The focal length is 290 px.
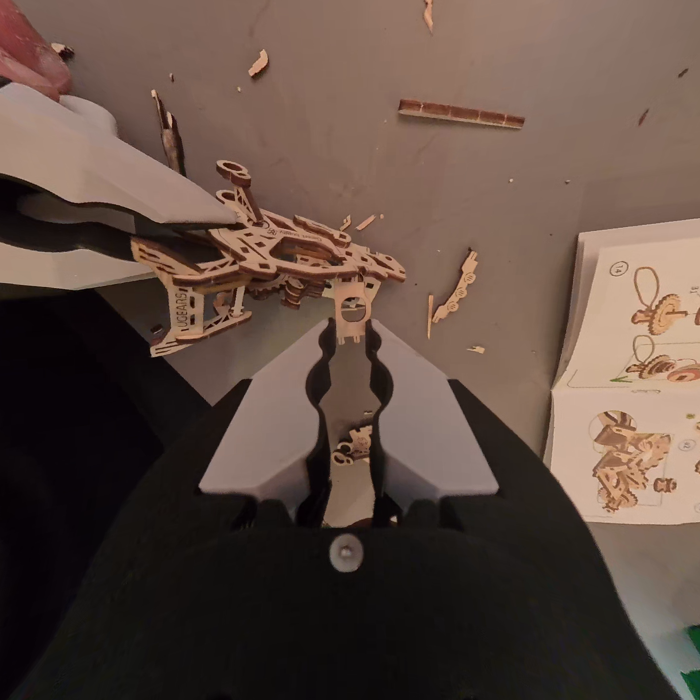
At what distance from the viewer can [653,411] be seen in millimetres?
161

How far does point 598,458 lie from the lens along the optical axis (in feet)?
0.573

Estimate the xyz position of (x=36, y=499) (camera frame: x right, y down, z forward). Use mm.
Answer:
(-197, 94, 184)

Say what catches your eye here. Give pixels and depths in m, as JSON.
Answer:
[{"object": "matt grey table", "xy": [492, 182], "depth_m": 0.137}, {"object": "half-built wooden model", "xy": [265, 261], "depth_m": 0.113}]

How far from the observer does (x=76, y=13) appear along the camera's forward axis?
0.140 metres

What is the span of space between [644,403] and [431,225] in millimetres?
152

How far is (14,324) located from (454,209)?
0.308 m

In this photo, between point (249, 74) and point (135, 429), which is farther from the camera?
point (135, 429)

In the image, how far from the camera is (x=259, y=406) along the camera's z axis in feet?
0.274

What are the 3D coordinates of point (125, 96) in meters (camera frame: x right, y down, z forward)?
(-0.116, -0.131, 0.151)

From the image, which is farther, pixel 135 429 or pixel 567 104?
pixel 135 429

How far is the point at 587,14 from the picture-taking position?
4.29 inches

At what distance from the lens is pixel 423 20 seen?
118 mm

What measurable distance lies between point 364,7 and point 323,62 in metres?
0.024

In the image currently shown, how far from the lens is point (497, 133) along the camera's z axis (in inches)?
5.08

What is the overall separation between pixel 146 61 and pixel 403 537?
224 mm

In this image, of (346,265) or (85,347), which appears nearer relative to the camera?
(346,265)

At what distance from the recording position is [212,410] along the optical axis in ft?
0.271
